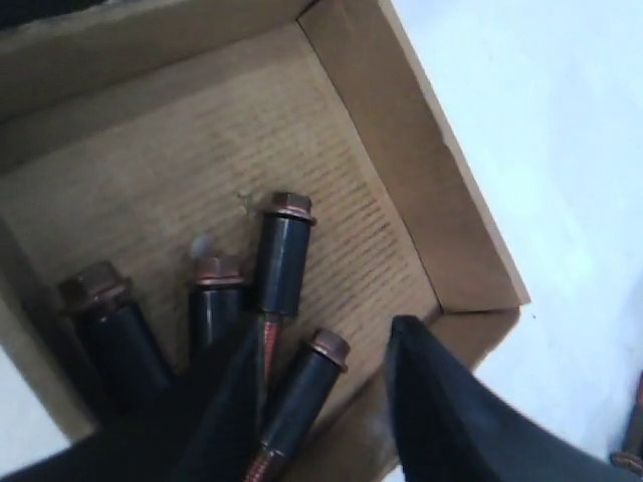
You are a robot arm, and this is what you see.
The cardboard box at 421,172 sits 0.205 metres from the camera.
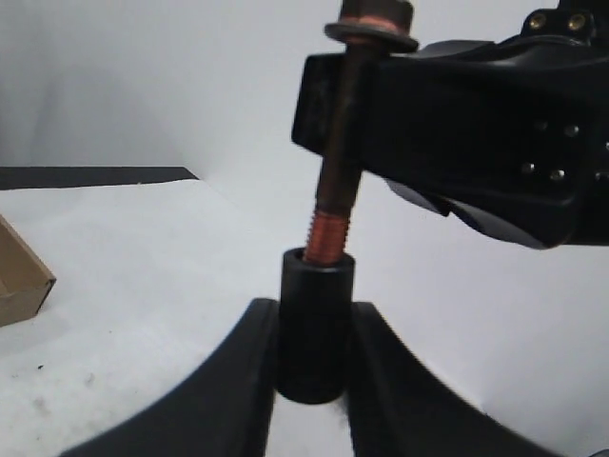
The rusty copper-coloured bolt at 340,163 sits 0.098 metres from the camera.
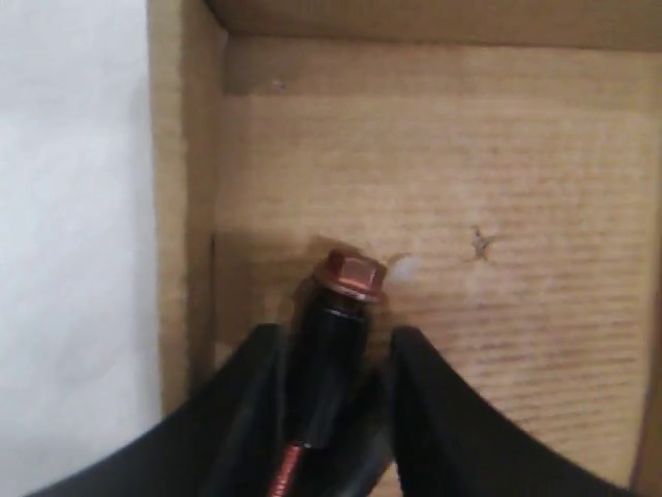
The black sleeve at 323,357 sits 0.116 metres from the camera.
